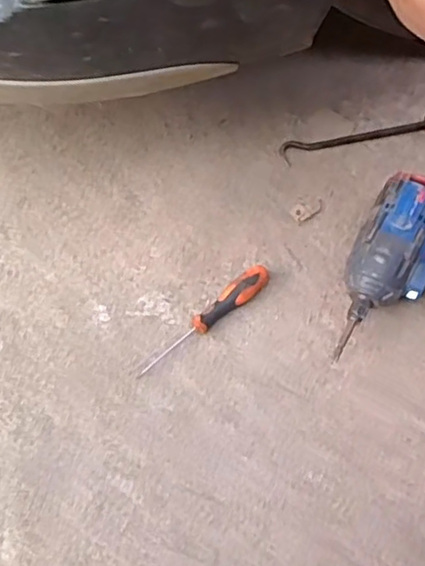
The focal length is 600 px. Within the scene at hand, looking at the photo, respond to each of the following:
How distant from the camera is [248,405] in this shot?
550 mm

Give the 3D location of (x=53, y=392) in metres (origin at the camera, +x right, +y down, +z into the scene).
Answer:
(-0.146, 0.102, 0.543)

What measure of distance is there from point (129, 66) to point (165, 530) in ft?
1.217

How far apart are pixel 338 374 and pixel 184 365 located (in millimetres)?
144

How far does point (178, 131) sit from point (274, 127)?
10.2 cm

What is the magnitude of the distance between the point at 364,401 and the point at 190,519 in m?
0.190

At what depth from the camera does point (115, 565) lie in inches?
19.32

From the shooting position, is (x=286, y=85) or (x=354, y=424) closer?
(x=354, y=424)

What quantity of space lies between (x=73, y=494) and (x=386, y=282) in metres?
0.330

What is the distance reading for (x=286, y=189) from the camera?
0.623m

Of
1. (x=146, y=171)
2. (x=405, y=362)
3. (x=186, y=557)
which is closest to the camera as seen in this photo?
(x=186, y=557)

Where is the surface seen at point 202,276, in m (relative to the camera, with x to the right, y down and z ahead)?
(-0.010, -0.005, 0.590)

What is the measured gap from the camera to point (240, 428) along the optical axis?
21.36 inches

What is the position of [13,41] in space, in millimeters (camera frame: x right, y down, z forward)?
(-112, -134, 344)

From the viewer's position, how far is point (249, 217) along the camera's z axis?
0.610 metres

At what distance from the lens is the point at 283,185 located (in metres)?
0.624

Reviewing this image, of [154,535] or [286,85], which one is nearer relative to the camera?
[154,535]

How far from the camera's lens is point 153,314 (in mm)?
573

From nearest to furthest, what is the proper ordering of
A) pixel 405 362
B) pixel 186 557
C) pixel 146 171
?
pixel 186 557, pixel 405 362, pixel 146 171

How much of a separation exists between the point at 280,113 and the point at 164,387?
31.8 cm

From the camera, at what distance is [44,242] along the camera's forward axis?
589 mm

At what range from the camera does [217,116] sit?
2.119 feet

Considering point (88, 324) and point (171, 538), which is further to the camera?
point (88, 324)
